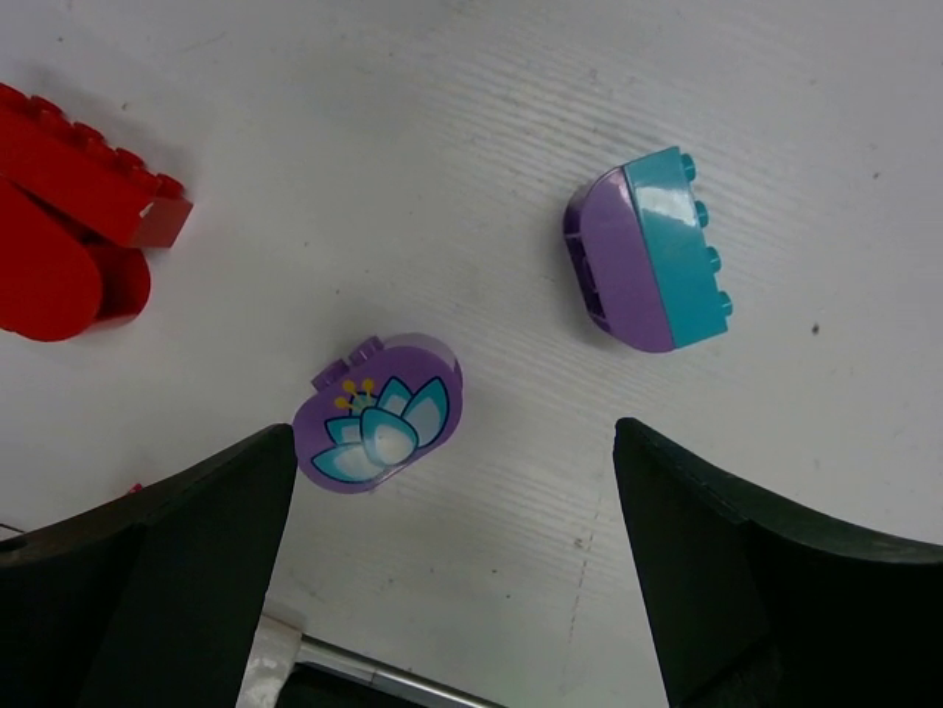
Which horizontal side of the purple lego at [604, 236] does the robot's hand occupy in the photo?
[A] left [B] right
A

Is the purple lego at [604, 236] on the right-hand or left-hand side of the red lego at [83, 205] in this picture?
[A] right [B] left
A

Where is the purple-and-teal lego at [646, 266] relative to the red lego at [83, 205] in the image, left or right?
[A] right [B] left
A

Please say whether the red lego at [83, 205] appears left or right of the teal lego at [685, 264] in the photo.
[A] left [B] right
A

Would going 200 mm forward take the gripper's fingertips beyond the purple lego at [604, 236]?
[A] No [B] Yes
B

Would going 41 mm forward take the gripper's fingertips beyond the teal lego at [685, 264]?
[A] No [B] Yes
A

